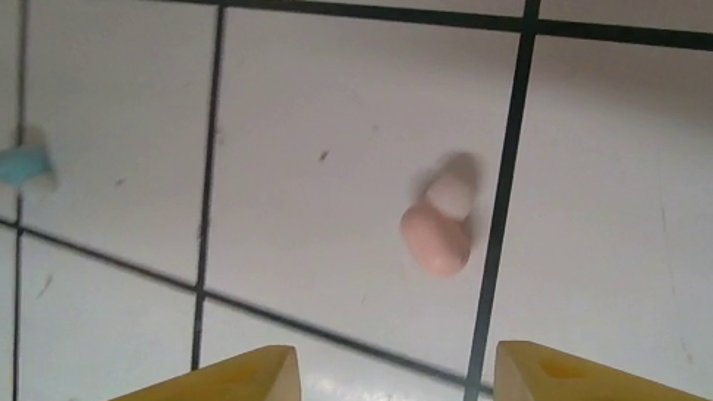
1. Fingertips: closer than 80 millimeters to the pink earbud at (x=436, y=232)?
Yes.
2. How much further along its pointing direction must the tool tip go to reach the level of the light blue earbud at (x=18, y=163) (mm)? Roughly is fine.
130
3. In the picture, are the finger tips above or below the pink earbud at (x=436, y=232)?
Below.
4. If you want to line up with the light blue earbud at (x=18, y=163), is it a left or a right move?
left
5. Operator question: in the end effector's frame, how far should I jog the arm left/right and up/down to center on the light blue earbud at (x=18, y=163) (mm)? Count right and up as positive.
(-144, -29)
